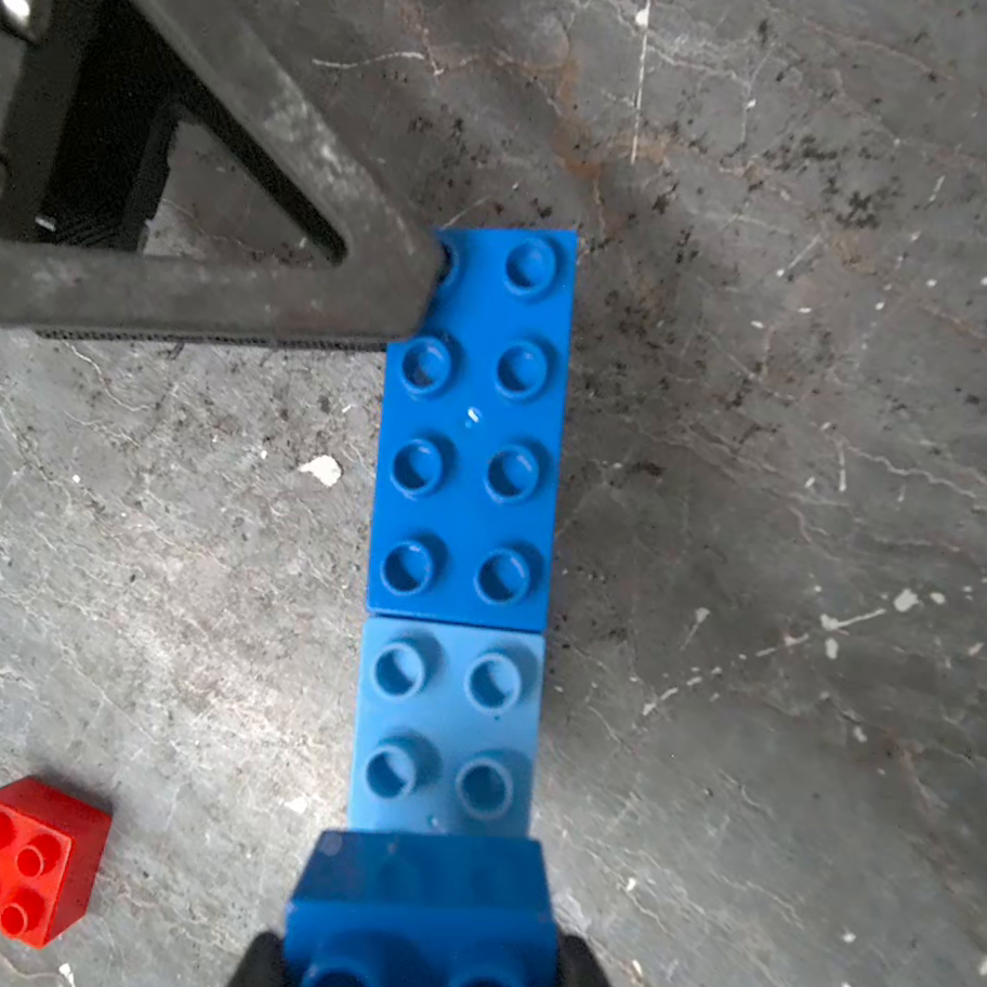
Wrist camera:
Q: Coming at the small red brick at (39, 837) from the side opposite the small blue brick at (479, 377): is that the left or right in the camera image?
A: left
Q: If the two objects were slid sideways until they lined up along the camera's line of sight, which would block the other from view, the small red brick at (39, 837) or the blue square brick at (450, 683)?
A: the blue square brick
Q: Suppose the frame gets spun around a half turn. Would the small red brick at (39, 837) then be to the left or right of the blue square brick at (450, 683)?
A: right
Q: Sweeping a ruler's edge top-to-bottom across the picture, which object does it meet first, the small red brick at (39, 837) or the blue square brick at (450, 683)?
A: the blue square brick
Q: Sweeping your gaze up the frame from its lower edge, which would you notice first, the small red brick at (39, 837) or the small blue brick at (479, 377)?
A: the small red brick
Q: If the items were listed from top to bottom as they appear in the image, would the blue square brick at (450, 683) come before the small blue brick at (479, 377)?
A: no
